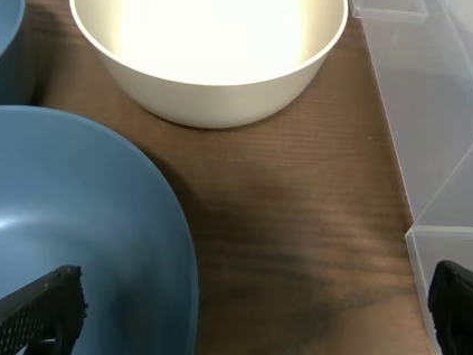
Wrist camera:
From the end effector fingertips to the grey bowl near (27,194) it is six inches.
